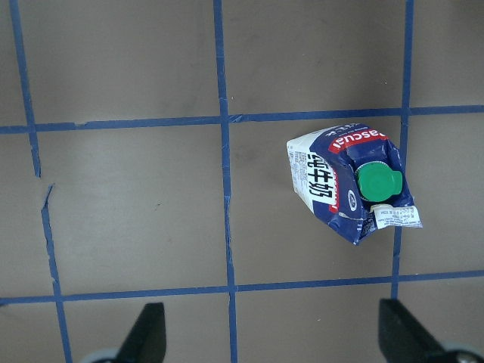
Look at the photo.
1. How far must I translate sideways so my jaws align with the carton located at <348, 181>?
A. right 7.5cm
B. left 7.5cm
A. right 7.5cm
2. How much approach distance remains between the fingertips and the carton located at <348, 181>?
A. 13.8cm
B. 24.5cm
A. 13.8cm
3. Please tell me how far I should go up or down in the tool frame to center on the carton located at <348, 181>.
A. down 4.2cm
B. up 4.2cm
B. up 4.2cm
